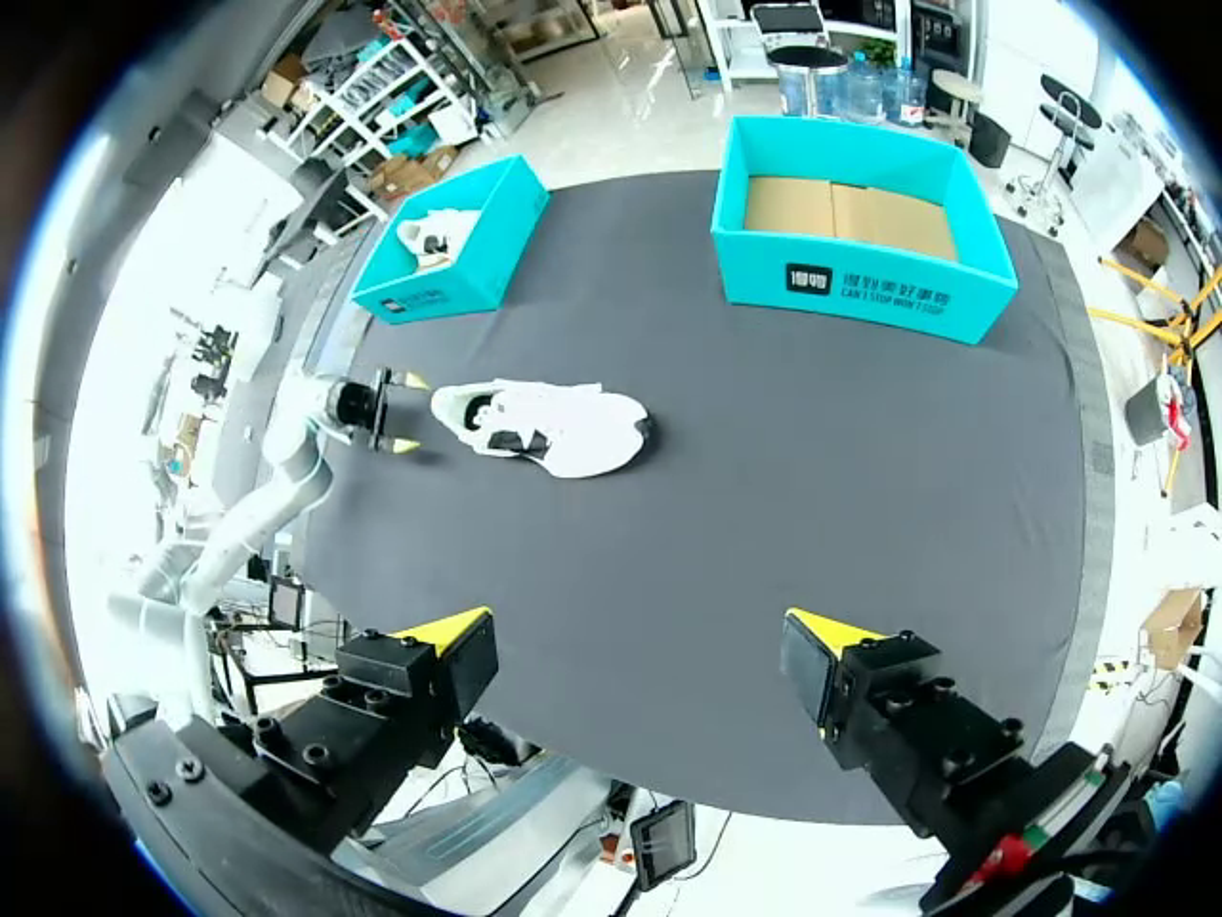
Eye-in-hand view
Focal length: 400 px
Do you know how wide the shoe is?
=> 10.1 cm
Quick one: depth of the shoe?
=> 47.5 cm
